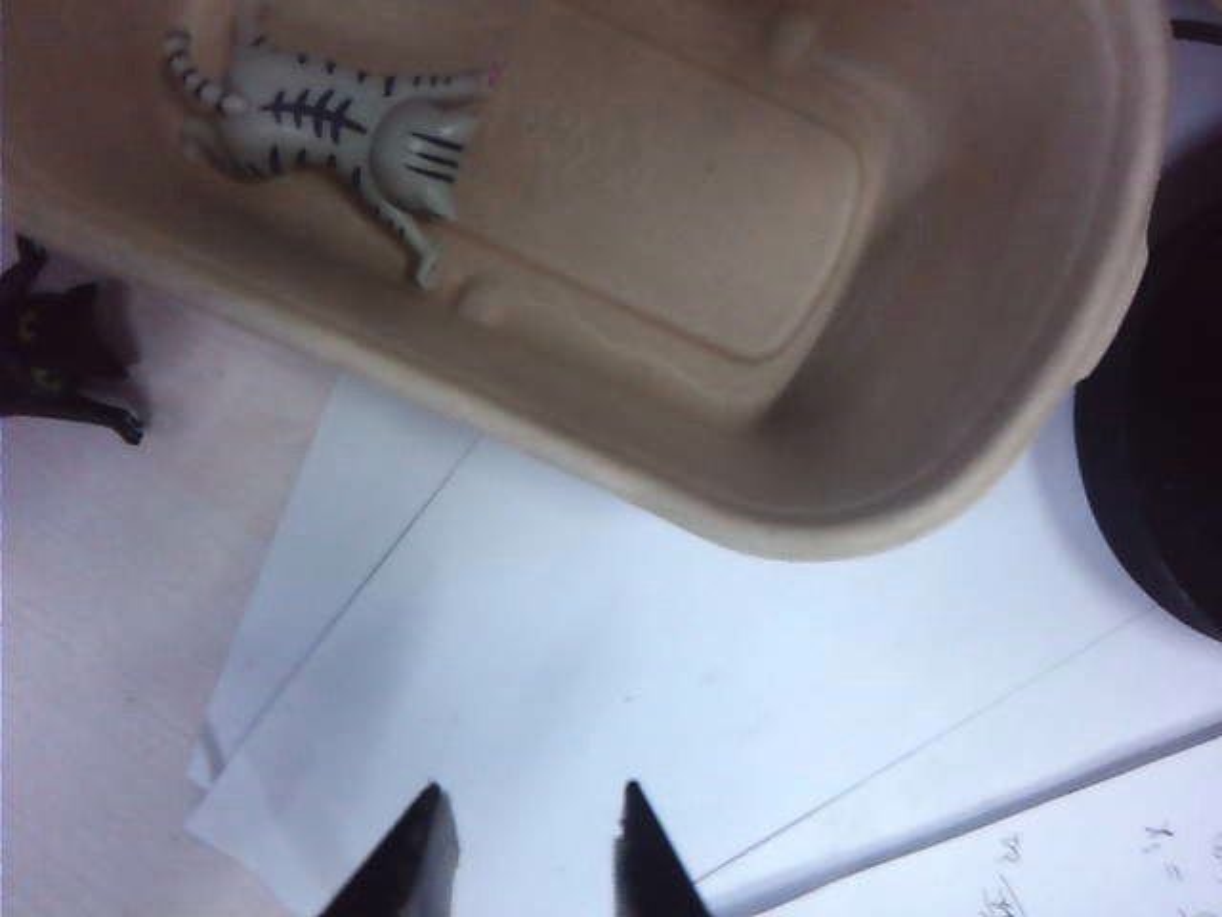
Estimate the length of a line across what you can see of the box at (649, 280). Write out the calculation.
Real size ≈ 15.3 cm
Endpoints: (126, 280), (1138, 280)
Size in the image = 1138 - 126 = 1012 px
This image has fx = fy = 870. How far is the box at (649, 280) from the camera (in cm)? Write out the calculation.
Depth = focal length × real size / size in the image = 870 × 15.3 / 1012 = 13.2 cm
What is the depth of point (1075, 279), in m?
0.135
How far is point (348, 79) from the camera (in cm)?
16.3
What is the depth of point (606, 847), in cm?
18.4
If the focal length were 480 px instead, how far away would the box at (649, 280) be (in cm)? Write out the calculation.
Depth = focal length × real size / size in the image = 480 × 15.3 / 1012 = 7.3 cm
